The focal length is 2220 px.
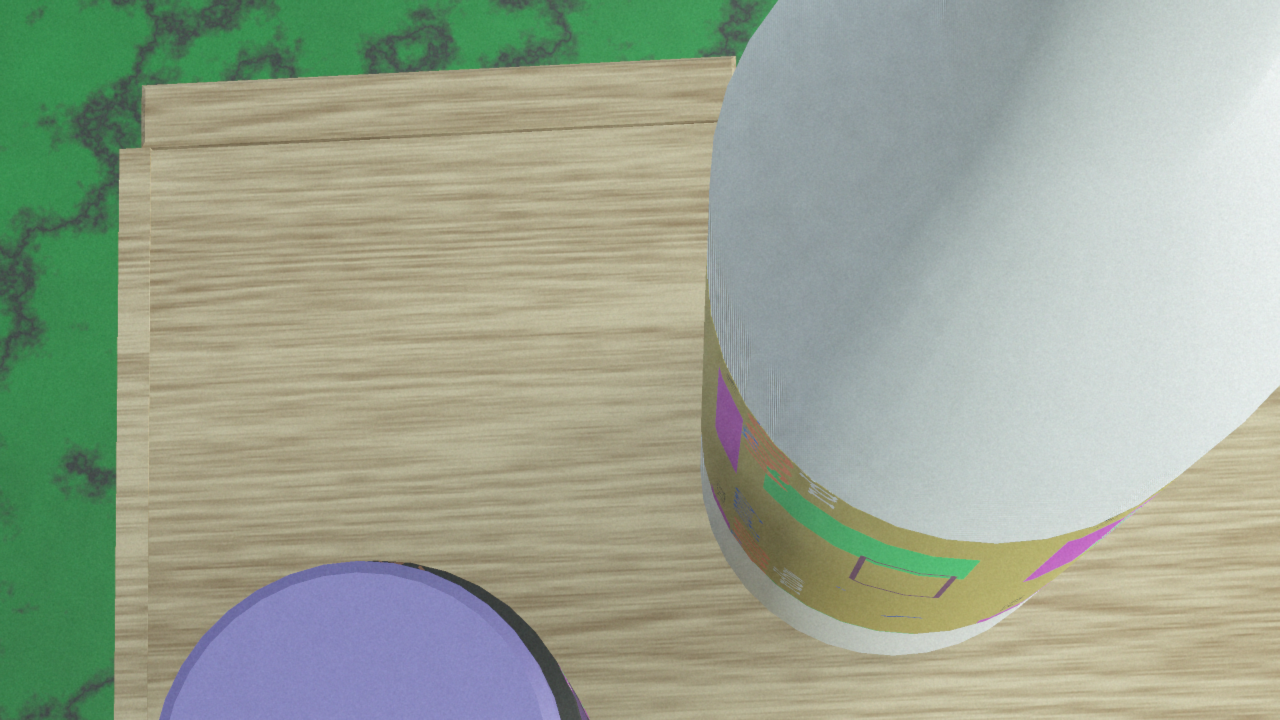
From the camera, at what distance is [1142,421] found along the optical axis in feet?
0.81

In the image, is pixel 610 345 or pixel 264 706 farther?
pixel 610 345

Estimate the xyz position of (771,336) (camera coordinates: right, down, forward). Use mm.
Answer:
(15, -3, 260)

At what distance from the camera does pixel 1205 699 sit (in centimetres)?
43.6

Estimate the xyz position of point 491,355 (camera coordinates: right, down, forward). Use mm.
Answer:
(-30, -1, 455)

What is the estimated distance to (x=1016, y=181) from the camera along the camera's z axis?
217mm

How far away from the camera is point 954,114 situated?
0.22 meters

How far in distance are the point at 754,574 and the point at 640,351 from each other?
0.199ft

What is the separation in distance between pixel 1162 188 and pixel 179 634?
0.28 metres

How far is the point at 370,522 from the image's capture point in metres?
0.45

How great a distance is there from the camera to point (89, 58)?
103.5 centimetres

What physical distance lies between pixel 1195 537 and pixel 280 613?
7.96 inches

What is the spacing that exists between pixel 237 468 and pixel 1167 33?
0.30 meters

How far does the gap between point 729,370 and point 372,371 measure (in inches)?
6.68

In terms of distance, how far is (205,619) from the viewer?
0.44m

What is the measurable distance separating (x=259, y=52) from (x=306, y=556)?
2.051 feet

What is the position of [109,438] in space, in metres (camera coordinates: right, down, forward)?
(-0.238, 0.035, 0.993)

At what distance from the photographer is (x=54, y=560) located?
98.1 centimetres

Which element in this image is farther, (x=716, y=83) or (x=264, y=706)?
(x=716, y=83)

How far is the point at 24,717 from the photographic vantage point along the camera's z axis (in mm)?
965
